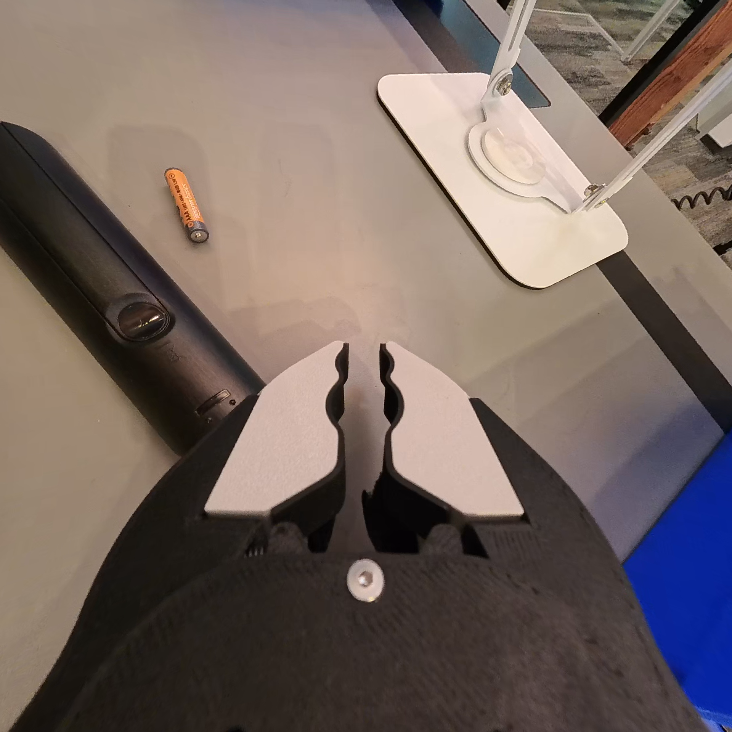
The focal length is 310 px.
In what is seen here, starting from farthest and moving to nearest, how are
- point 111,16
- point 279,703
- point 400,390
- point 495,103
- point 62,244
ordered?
point 495,103 > point 111,16 > point 62,244 > point 400,390 > point 279,703

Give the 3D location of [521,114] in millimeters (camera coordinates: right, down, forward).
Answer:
(155, -250, 305)

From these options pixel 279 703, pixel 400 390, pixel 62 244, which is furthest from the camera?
pixel 62 244

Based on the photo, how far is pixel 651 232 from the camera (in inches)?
11.89

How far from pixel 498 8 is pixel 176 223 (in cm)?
52.0

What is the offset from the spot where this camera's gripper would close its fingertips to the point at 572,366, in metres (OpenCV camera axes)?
(0.141, 0.009, 0.066)

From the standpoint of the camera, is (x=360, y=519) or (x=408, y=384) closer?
(x=408, y=384)

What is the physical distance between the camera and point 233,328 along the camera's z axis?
15.6 cm

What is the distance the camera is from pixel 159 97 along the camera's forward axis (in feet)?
0.64

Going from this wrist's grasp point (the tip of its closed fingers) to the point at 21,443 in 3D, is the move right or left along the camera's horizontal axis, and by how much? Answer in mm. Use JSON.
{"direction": "left", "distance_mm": 132}

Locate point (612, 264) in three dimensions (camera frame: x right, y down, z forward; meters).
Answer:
(0.212, -0.088, 0.264)

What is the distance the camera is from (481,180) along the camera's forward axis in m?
0.25

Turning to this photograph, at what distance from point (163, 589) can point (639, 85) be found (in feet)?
6.73

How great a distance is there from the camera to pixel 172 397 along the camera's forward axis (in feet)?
0.39

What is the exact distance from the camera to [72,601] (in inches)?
4.19

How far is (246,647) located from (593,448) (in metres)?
0.22

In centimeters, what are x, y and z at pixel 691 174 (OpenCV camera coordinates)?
(238.4, -140.5, 224.7)

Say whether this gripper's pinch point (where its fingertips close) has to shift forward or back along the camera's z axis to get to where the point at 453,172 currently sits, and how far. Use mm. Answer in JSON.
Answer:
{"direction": "forward", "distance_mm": 99}

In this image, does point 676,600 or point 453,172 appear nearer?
point 676,600

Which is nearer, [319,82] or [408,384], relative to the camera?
[408,384]

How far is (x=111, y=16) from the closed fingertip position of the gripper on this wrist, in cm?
29.1

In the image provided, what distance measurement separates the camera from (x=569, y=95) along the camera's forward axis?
36.1 centimetres

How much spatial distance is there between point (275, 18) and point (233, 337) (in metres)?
0.29

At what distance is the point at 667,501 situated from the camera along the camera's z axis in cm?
19.2

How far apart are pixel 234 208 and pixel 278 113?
0.315 feet

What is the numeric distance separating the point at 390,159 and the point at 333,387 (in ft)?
0.70

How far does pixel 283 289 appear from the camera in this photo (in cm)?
17.1
